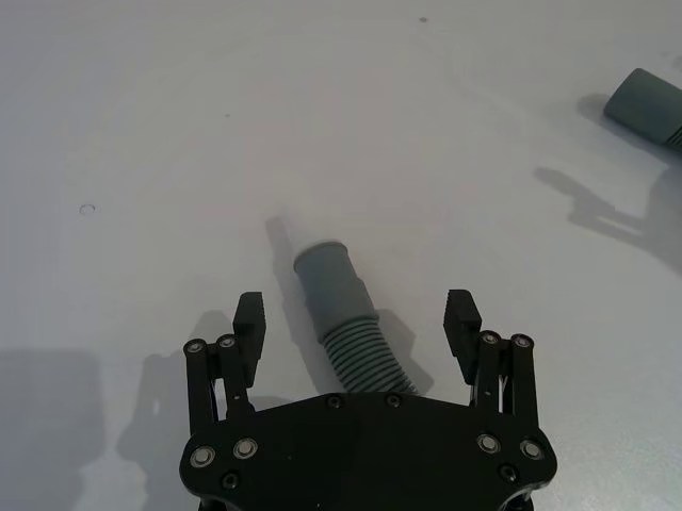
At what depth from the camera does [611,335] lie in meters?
0.205

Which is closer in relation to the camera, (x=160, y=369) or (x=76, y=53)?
(x=160, y=369)

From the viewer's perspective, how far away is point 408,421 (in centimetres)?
11.7

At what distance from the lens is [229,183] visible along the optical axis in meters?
0.239

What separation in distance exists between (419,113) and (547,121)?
0.084 m

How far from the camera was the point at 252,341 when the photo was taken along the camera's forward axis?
0.515 feet

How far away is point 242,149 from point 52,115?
0.404 ft

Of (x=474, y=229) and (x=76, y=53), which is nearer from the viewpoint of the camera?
(x=474, y=229)

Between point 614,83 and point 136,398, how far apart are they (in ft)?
1.178

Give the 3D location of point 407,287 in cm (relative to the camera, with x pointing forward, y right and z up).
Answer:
(21.4, 3.4, -1.6)

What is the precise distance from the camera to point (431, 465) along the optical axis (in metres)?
0.105

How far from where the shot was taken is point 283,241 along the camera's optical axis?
22.4cm

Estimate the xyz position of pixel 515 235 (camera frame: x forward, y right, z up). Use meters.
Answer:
(0.227, 0.095, 0.011)

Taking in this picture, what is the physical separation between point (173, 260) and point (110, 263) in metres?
0.032

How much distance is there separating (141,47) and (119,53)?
1.5 centimetres

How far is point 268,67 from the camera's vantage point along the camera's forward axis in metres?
0.282

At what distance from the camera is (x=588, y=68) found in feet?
0.980

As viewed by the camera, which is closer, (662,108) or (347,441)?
(347,441)

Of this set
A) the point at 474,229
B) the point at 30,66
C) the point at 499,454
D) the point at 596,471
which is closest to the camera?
the point at 499,454

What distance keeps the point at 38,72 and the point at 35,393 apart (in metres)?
0.209

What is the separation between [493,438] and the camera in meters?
0.112

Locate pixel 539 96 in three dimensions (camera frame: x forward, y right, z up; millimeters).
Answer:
(280, 134, 108)

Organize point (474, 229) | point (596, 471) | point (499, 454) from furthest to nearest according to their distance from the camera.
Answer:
point (474, 229)
point (596, 471)
point (499, 454)
